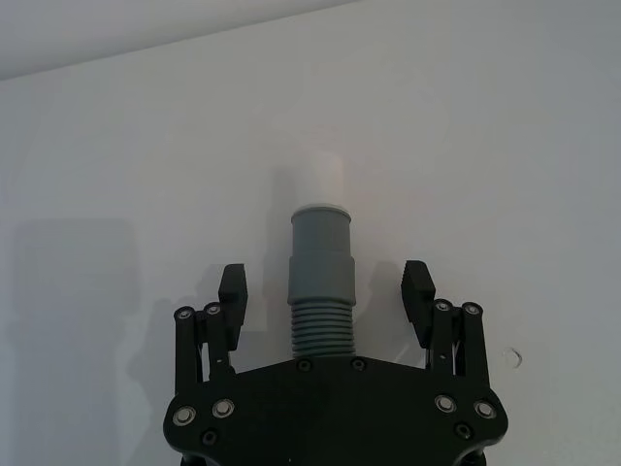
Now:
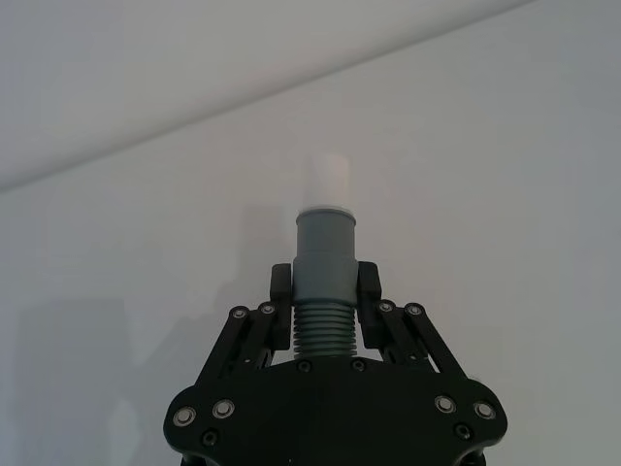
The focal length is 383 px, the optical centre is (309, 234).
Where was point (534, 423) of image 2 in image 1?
[579, 403]
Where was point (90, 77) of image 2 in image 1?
out of view
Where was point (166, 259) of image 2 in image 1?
[168, 158]
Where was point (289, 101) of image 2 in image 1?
out of view
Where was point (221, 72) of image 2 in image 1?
out of view
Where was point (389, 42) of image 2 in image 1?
out of view
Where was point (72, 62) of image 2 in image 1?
out of view
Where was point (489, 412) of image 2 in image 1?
on the gripper
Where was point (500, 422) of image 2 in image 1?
on the gripper
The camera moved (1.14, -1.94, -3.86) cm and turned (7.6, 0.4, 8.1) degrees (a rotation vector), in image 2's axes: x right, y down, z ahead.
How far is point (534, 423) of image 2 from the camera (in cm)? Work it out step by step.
Same point in image 1: (579, 403)
Lens distortion: small
With the camera's turn undone = (579, 403) rotated by (-7.6, -0.4, -8.1) degrees = (618, 423)
Parallax in x = 618 - 534 = 84 px
Pixels from centre = 618 - 309 = 309 px
Depth = (focal length × move right - pixels from centre × move ahead) / parallax = (383 × 1.14 - 309 × (-3.86)) / 84 = (436.62 - (-1192.74)) / 84 = 1629.36 / 84 = 19.4 cm
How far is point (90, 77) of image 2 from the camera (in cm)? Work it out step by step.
Same point in image 1: out of view, so can't triangulate
Depth ≈ 24.7 cm
